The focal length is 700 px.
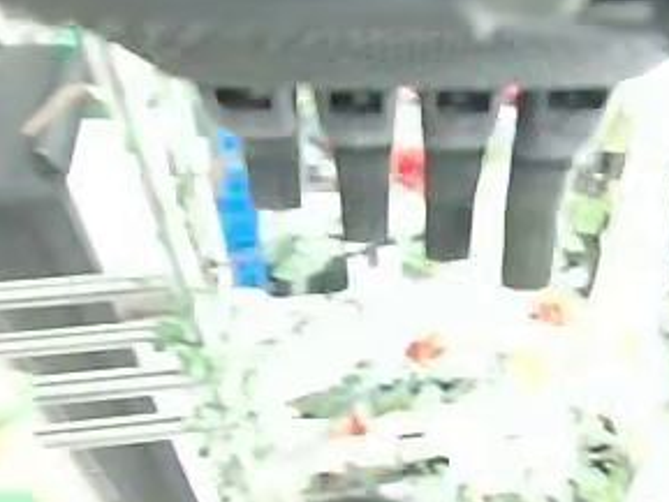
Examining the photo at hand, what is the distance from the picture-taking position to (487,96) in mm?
115

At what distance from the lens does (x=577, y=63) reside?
0.080 metres

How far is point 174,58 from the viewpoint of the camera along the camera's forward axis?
85 mm

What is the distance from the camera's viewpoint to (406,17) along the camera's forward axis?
0.210ft

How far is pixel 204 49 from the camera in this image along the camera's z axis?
83mm

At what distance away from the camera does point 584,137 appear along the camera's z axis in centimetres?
12.5
